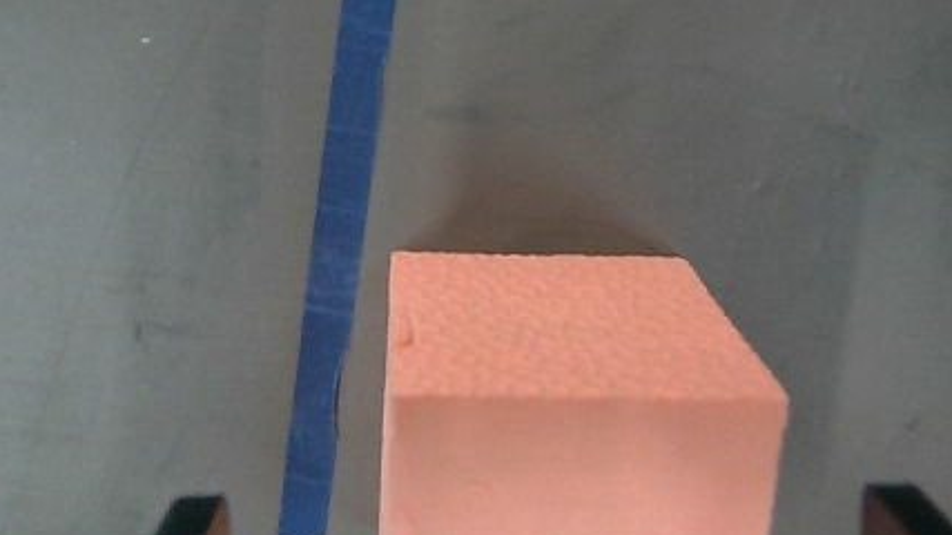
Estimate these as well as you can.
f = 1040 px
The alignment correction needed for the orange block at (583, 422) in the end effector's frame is 6 millimeters right and 17 millimeters up.
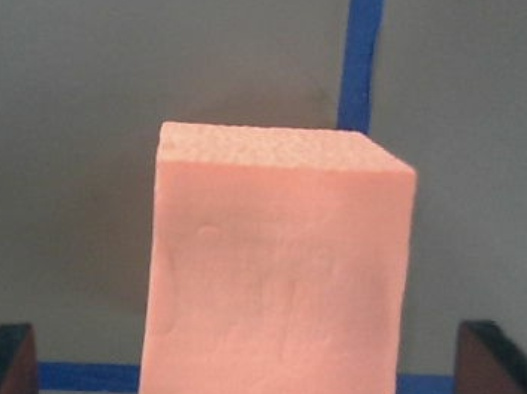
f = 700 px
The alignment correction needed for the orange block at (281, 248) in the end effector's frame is 9 millimeters right and 21 millimeters up.
